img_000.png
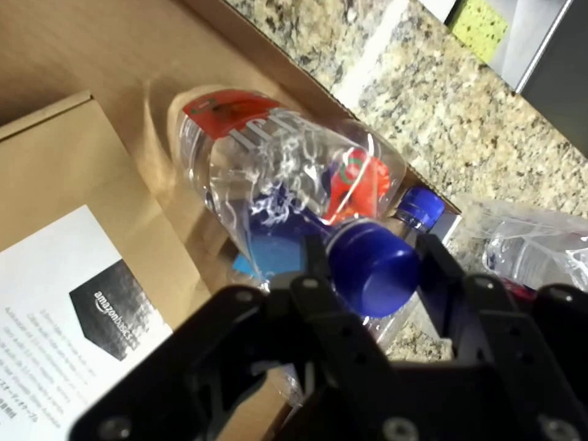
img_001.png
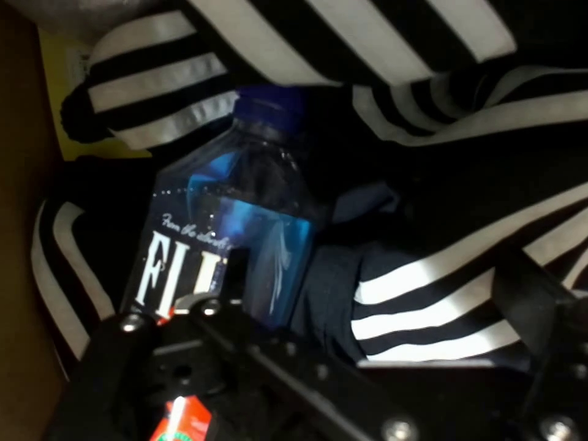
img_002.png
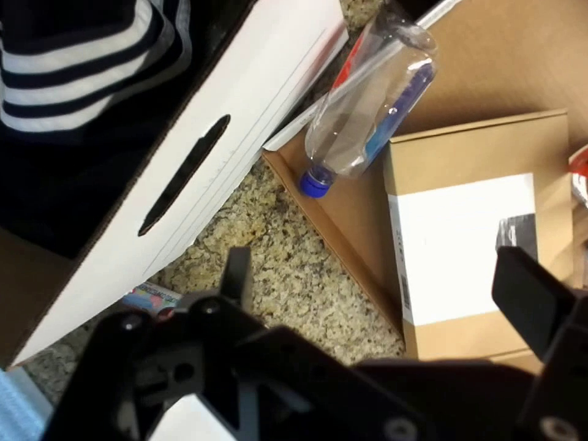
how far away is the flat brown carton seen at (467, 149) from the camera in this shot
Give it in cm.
Approx. 40 cm
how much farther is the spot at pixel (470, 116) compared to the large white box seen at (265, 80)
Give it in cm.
Approx. 14 cm
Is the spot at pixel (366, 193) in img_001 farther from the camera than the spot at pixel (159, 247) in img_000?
No
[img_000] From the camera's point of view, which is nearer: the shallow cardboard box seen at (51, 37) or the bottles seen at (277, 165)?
The bottles
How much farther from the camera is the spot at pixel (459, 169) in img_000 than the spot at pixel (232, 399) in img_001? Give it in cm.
29 cm
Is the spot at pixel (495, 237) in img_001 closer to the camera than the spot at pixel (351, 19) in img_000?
Yes
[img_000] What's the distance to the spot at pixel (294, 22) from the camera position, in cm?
Approx. 30 cm
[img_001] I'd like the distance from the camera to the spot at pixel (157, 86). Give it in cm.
Approx. 18 cm
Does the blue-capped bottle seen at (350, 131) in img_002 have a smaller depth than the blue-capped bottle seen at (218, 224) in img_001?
No
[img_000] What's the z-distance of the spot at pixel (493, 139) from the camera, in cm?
Approx. 40 cm
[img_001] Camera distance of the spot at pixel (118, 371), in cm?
Approx. 9 cm
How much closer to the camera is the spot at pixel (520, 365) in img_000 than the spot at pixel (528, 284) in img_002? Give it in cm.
5 cm
